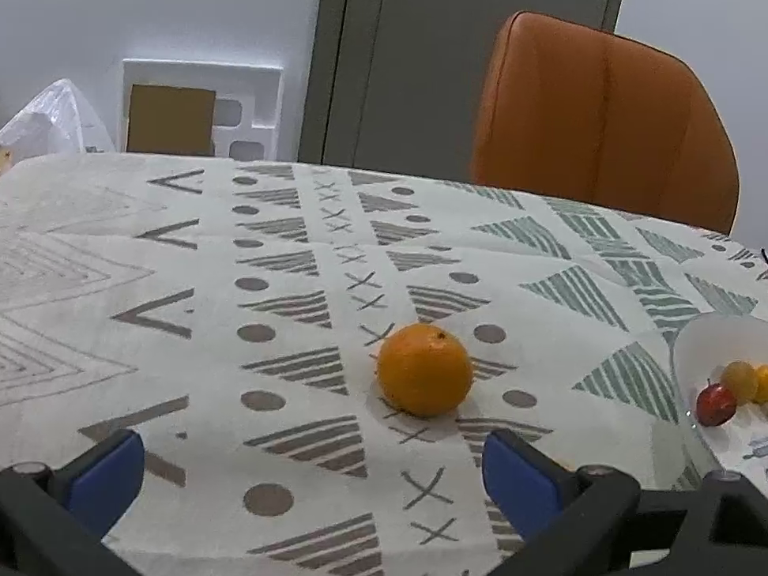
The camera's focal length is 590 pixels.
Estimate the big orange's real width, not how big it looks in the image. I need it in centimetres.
4.3 cm
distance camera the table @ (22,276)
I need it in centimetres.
30.3 cm
